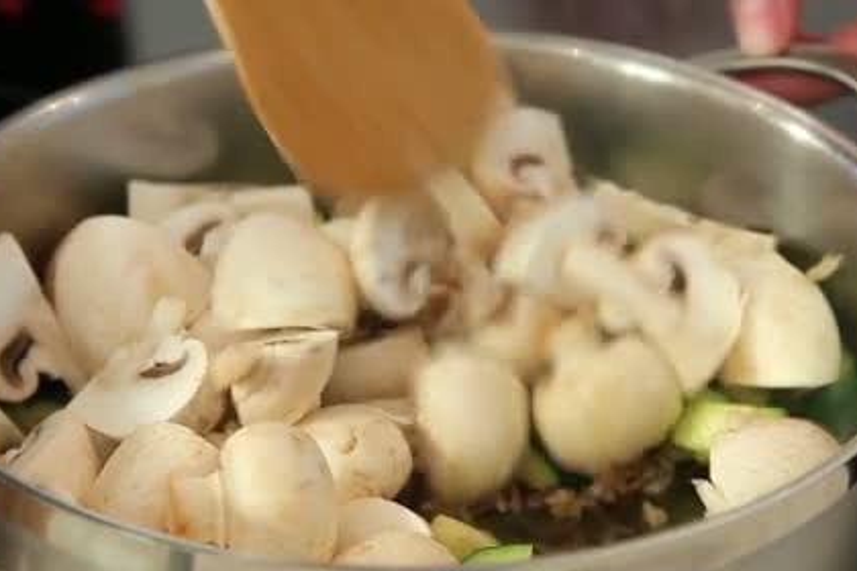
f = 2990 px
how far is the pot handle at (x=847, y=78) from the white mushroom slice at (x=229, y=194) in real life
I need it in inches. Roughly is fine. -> 6in
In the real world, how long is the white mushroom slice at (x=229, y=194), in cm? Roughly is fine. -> 5cm
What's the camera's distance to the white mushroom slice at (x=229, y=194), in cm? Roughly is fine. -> 74cm
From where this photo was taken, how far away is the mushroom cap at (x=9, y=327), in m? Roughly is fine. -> 0.70m
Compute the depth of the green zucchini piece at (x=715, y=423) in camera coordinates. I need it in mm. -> 685mm
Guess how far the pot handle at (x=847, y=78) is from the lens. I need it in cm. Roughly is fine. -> 73cm
